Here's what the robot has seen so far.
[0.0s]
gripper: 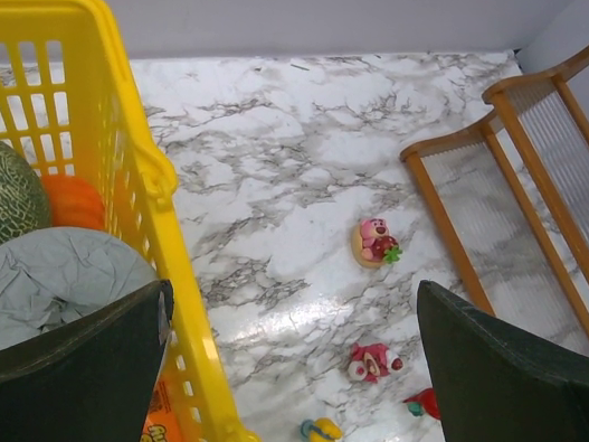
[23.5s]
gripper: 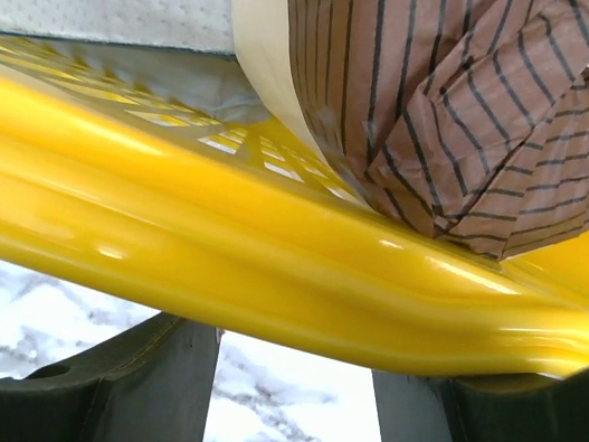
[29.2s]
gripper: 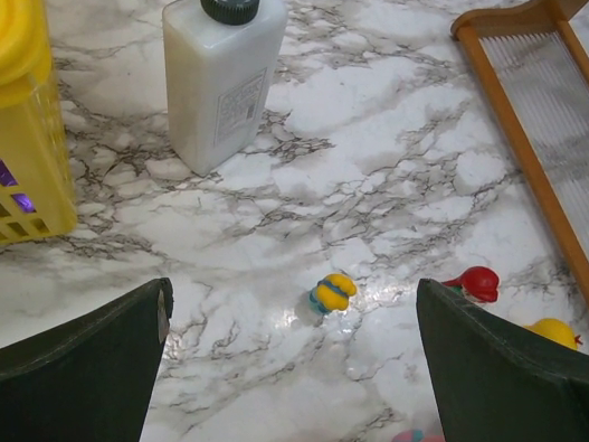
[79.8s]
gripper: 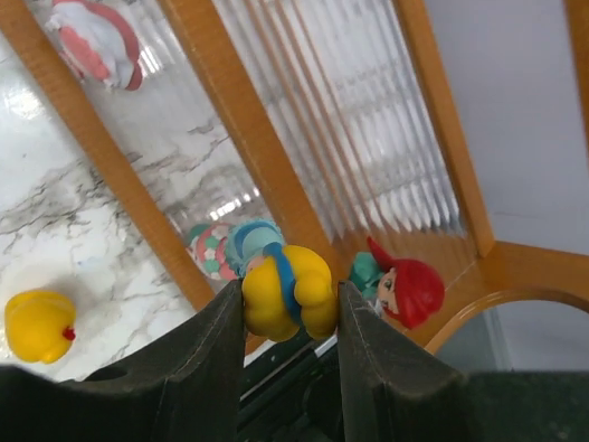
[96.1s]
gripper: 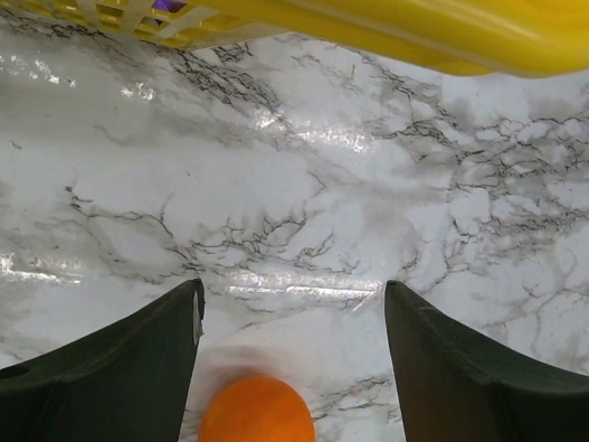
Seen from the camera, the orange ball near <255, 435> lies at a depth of 25.6 cm.
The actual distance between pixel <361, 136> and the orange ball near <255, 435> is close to 20.7 cm.
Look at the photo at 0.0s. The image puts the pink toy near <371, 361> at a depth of 47.1 cm.
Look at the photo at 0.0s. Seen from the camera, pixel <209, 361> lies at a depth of 23.9 cm.
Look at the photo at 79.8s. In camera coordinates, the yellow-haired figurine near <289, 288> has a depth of 13.1 cm.
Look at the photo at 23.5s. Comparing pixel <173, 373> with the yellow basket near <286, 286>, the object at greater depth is pixel <173, 373>.
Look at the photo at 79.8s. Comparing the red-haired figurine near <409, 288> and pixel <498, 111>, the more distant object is pixel <498, 111>.
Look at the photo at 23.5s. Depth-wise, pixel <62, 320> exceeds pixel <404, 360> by 22.6 cm.
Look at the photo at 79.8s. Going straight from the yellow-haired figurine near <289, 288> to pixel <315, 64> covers 31.8 cm.
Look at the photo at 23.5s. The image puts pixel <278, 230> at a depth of 7.0 cm.
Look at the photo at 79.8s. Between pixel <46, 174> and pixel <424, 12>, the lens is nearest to pixel <424, 12>.
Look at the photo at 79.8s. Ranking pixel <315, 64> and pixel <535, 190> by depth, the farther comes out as pixel <535, 190>.
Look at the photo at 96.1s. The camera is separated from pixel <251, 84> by 27.8 cm.
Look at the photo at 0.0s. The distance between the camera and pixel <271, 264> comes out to 52.3 cm.
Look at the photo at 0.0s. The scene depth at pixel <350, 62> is 68.5 cm.
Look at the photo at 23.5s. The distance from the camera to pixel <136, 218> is 6.6 cm.
